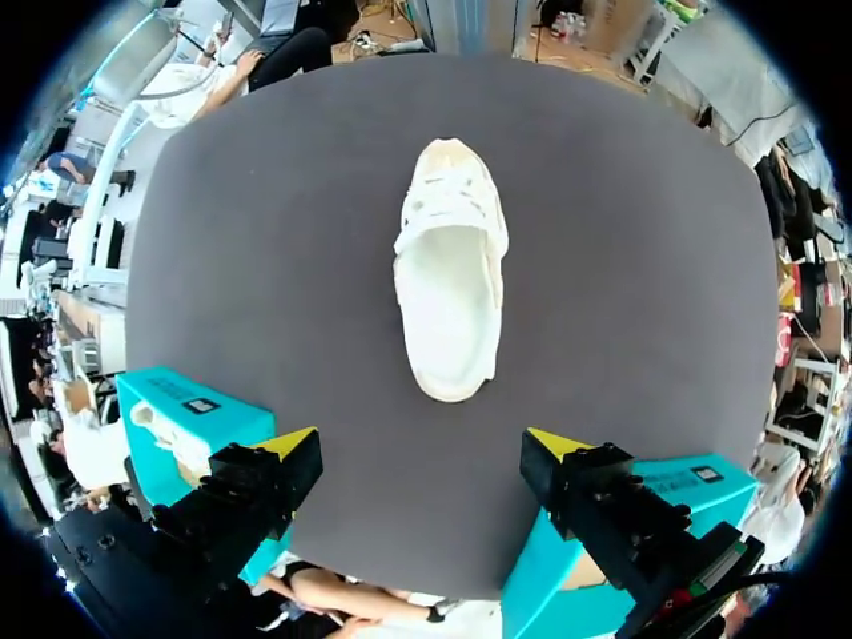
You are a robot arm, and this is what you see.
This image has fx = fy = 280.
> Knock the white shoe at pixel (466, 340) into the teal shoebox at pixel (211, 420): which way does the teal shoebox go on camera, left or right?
Left
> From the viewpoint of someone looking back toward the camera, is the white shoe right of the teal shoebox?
No
